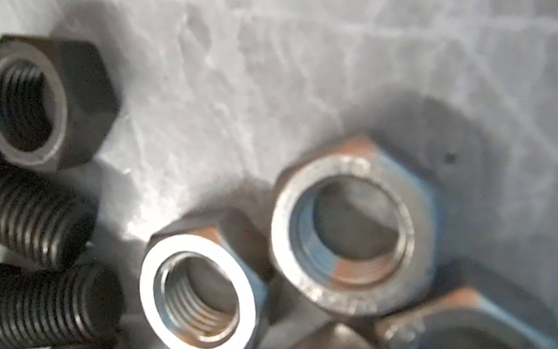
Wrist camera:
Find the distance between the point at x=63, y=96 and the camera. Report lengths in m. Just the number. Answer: 0.078
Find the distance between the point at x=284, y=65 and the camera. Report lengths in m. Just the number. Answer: 0.081
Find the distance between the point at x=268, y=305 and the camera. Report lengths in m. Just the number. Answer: 0.081
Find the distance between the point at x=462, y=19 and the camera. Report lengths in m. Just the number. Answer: 0.073
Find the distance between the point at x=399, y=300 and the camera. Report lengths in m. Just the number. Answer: 0.071
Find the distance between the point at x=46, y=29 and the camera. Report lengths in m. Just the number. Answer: 0.093
